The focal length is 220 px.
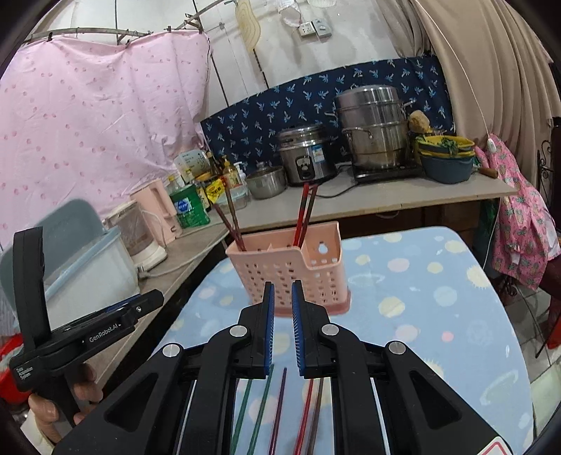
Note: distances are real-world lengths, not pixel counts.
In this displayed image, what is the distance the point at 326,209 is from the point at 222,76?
1.138 metres

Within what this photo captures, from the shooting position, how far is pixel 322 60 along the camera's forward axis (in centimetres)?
90.9

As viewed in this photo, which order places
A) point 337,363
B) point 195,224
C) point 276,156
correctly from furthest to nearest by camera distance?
point 276,156 → point 195,224 → point 337,363

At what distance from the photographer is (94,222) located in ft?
1.456

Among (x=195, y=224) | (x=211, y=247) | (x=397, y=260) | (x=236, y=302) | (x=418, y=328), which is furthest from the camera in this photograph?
(x=195, y=224)

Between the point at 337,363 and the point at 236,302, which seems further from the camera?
the point at 236,302

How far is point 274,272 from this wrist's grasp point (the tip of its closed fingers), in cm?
21.1

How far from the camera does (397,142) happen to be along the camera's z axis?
2.195ft

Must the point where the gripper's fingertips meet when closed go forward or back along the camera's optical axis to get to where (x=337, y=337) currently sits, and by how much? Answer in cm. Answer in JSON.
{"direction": "back", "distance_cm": 5.6}

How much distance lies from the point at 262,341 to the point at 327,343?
25 mm

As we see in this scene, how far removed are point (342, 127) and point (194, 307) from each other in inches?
31.42

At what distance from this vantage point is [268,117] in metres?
1.074

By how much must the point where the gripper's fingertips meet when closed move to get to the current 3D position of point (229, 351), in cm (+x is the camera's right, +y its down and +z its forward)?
(-1.9, 0.4, -6.4)

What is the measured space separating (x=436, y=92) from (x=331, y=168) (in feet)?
2.289

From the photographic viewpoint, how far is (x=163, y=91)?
2.763 ft

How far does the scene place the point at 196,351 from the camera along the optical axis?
7.0cm

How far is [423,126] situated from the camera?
0.681 meters

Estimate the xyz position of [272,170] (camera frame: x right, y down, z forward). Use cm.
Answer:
(-4.2, -28.5, 92.9)

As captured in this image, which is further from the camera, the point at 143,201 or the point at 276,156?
the point at 276,156

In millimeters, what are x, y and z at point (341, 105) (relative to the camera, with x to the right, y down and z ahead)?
(224, -490, 693)

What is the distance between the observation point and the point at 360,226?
27.81 inches

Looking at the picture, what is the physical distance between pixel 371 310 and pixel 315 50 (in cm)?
129.8

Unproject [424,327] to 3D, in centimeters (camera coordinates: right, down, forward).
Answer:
(21.6, 14.0, 25.5)

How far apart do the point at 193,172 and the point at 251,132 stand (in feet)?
1.316

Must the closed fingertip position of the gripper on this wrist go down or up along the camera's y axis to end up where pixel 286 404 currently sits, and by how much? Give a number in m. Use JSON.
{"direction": "down", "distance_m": 0.193}

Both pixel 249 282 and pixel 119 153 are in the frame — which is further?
pixel 119 153

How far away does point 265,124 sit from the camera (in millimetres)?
1102
